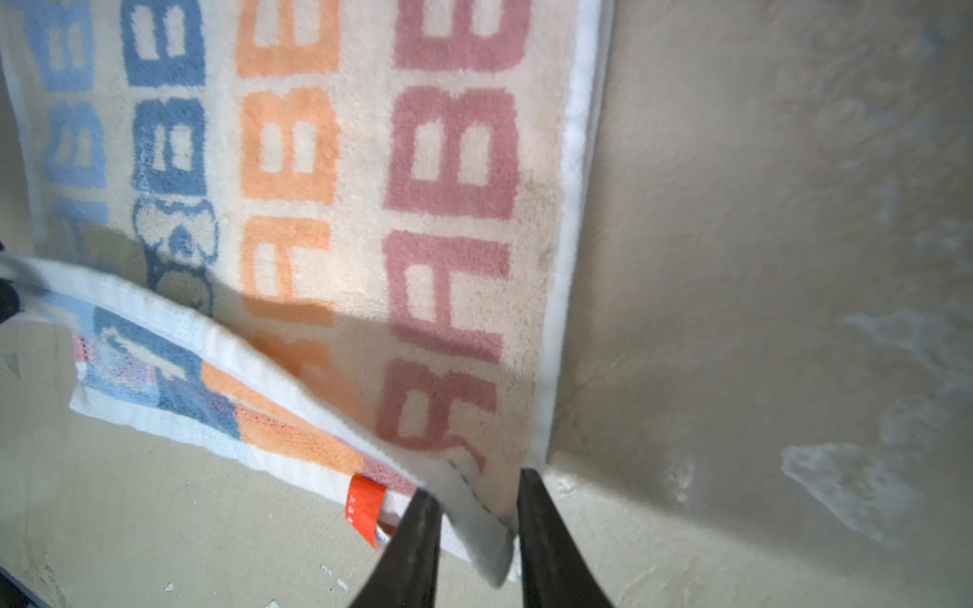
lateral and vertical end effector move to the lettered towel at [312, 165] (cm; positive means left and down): [5.5, -7.3]
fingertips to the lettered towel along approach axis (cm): 6.0
